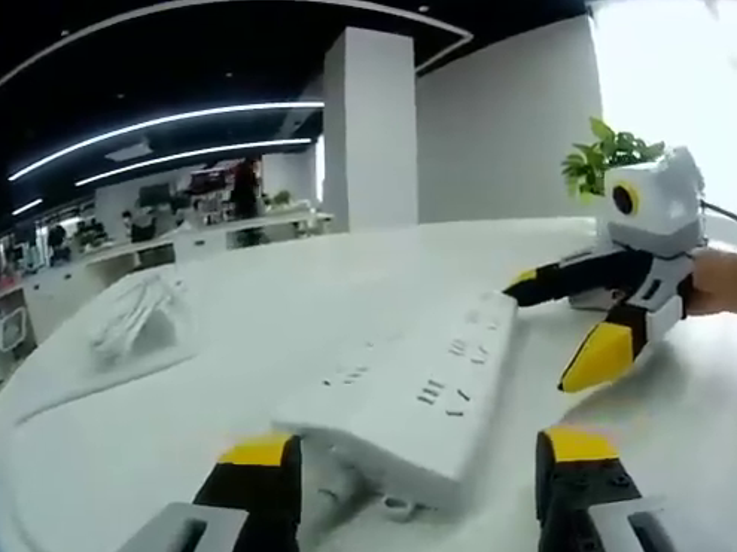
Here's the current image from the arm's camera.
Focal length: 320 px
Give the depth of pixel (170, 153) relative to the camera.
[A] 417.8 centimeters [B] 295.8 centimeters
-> A
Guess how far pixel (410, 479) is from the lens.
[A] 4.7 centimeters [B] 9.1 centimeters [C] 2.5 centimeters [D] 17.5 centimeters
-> B
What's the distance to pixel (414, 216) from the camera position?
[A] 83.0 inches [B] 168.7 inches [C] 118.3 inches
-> C
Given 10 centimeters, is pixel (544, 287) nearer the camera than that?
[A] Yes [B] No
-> B
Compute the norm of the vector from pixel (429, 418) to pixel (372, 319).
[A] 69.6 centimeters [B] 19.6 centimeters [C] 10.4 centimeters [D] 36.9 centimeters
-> B
